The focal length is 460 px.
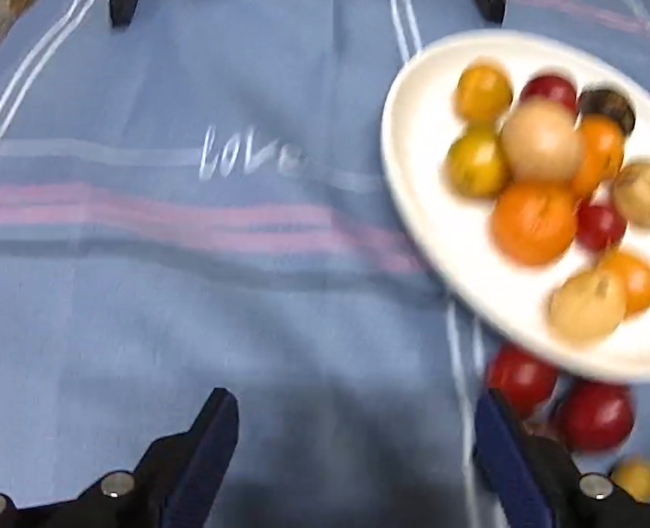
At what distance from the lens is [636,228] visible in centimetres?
24.6

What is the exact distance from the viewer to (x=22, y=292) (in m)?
0.203

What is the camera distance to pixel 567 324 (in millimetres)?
187

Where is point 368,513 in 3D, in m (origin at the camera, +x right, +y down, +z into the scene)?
(0.017, 0.103, 0.169)

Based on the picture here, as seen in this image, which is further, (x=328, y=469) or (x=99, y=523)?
(x=328, y=469)

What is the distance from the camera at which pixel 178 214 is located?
233mm

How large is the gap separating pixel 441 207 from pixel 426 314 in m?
0.060

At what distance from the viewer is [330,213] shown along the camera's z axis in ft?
0.753

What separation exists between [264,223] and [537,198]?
13.7cm

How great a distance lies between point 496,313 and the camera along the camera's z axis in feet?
0.605

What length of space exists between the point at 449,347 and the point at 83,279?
0.184 m

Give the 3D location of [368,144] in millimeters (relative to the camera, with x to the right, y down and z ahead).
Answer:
(25, -72, 267)

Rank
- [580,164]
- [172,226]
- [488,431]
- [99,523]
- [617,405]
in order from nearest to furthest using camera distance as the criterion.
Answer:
1. [99,523]
2. [488,431]
3. [617,405]
4. [580,164]
5. [172,226]

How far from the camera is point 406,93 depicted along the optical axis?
9.98 inches

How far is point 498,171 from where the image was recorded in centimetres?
21.9

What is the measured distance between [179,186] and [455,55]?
195mm

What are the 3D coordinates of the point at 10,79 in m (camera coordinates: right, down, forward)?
(-0.247, -0.144, 0.276)

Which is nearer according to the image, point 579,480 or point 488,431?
point 579,480

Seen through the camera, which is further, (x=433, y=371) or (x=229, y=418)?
(x=433, y=371)

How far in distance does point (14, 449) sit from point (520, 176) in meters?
0.276

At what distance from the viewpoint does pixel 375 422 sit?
18.9 cm

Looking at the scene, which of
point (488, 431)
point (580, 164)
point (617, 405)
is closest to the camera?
point (488, 431)

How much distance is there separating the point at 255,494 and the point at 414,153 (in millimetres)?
190
